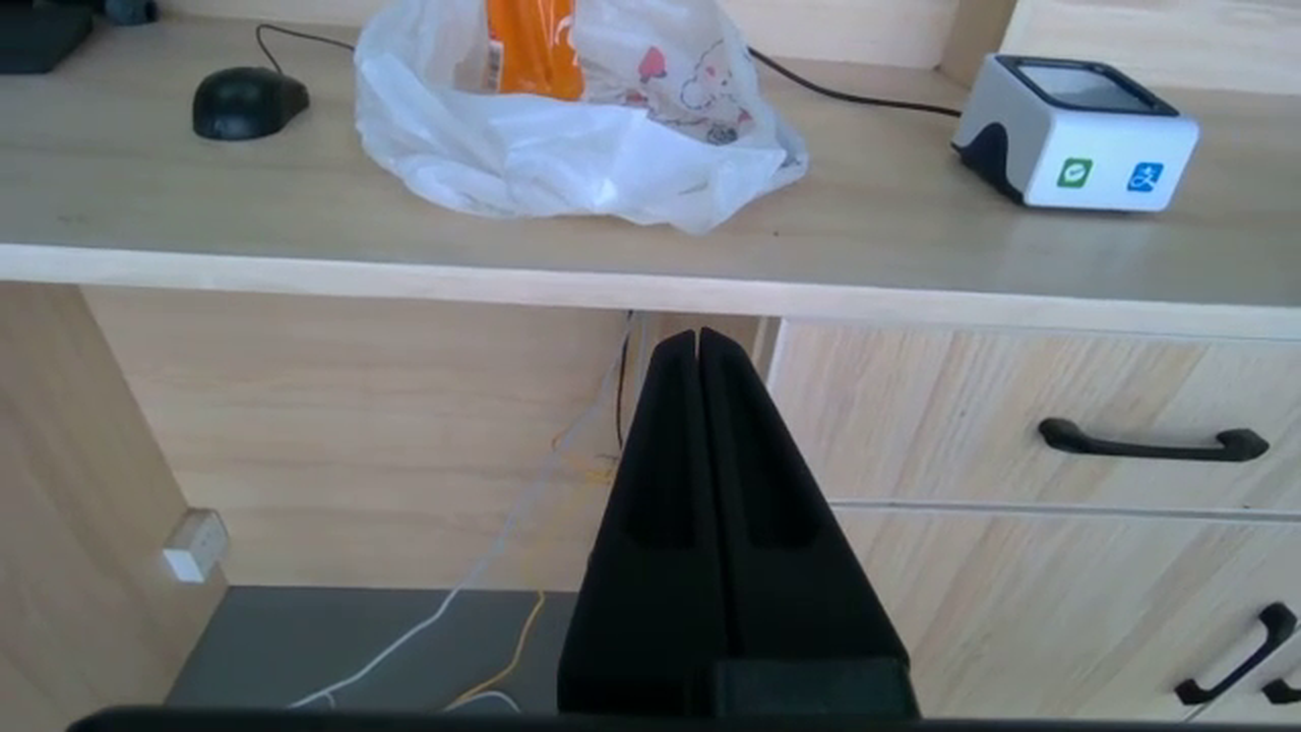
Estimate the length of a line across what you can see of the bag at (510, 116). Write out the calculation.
Physical span ≈ 24.4 cm
Endpoints: (356, 116), (777, 116)
Apparent span = 777 - 356 = 421 px
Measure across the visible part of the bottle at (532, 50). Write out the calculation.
Physical span ≈ 5.3 cm
Endpoints: (492, 50), (574, 50)
Apparent span = 574 - 492 = 82 px
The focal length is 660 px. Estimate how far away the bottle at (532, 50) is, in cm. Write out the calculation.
Distance = focal length * physical span / apparent span = 660 * 5.3 / 82 = 42.7 cm
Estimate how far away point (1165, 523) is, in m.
0.433
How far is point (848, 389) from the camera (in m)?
0.346
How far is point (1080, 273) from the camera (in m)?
0.333
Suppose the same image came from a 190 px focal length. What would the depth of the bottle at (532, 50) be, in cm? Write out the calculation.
Distance = focal length * physical span / apparent span = 190 * 5.3 / 82 = 12.3 cm
